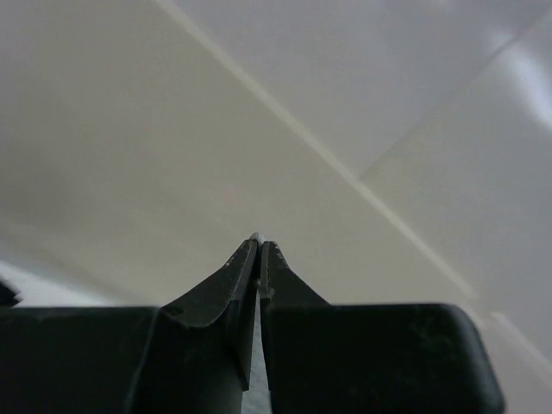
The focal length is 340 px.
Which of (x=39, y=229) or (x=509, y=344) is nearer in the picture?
(x=39, y=229)

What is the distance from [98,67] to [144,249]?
0.342 m

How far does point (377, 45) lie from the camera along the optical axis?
1.692 ft

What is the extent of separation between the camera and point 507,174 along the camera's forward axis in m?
0.659

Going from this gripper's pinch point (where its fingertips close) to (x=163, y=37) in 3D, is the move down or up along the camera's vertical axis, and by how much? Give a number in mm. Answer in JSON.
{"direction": "up", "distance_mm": 269}

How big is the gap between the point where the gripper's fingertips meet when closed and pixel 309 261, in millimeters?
594

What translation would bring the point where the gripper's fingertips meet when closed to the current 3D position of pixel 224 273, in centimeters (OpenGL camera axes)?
(-0.9, -0.2, 4.7)

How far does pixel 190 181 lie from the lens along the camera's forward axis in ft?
1.989

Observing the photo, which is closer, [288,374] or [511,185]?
[288,374]

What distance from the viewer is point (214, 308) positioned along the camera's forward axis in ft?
0.251

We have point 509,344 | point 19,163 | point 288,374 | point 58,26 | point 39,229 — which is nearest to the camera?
point 288,374

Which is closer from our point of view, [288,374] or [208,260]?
[288,374]

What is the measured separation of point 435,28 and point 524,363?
0.776 metres

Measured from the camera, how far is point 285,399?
1.14 inches

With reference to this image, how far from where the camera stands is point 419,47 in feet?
1.711

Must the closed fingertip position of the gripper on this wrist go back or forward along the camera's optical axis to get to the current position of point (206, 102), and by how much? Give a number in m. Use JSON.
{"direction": "forward", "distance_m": 0.388}

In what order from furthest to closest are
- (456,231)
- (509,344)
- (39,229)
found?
(509,344) > (456,231) > (39,229)

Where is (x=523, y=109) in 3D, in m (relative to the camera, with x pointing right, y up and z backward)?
(0.451, 0.180, -0.589)

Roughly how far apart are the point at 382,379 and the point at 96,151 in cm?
62.1

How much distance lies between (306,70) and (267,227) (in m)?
0.300

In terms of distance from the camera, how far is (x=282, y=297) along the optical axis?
0.083 meters

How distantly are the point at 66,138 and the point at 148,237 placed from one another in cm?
22.7

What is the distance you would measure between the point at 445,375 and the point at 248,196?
0.608 m

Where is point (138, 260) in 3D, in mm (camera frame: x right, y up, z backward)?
(-269, -99, -688)

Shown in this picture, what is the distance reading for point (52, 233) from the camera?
635 millimetres

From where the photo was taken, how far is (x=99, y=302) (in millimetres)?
680

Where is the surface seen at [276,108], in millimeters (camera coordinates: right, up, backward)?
(11, 171, -555)
